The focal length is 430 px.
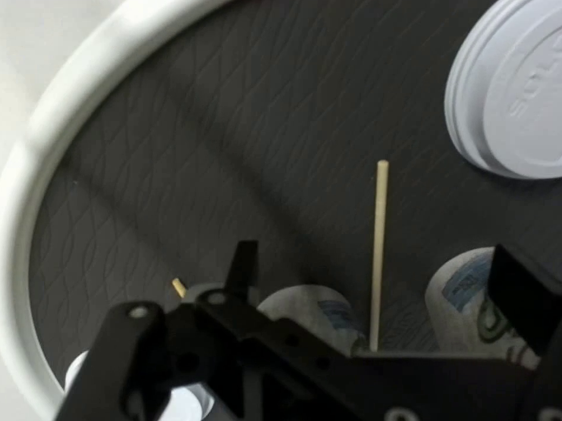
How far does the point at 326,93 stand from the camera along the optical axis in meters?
0.18

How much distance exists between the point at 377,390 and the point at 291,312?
0.15 meters

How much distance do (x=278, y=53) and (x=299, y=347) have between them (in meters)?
0.12

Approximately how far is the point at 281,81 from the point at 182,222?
3.33 inches

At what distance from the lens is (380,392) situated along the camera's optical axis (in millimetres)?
74

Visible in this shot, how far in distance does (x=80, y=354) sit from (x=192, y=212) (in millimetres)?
124

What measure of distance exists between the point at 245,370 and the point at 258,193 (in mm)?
121

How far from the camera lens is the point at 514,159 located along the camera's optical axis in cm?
18.5

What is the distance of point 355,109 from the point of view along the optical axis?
0.19 m

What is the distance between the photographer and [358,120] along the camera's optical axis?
0.19 meters

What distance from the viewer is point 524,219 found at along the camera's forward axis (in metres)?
0.23

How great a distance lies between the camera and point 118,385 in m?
0.09

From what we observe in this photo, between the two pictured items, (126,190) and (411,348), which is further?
(411,348)

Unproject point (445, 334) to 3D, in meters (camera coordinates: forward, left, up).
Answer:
(0.225, -0.087, -0.065)

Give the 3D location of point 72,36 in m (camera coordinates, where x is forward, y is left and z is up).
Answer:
(0.181, 0.086, 0.072)

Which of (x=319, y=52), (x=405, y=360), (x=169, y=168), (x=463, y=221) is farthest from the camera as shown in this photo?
(x=463, y=221)

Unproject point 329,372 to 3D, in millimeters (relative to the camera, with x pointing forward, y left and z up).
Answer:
(82, -9, -31)

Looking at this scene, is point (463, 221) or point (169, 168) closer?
point (169, 168)

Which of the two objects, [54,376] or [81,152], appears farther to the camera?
[54,376]

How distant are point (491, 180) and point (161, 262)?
17.3 cm

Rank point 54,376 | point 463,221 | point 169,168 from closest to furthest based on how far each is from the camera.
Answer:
point 169,168 → point 463,221 → point 54,376

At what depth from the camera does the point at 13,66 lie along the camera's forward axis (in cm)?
18.6

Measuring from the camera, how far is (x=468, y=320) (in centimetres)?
21.0
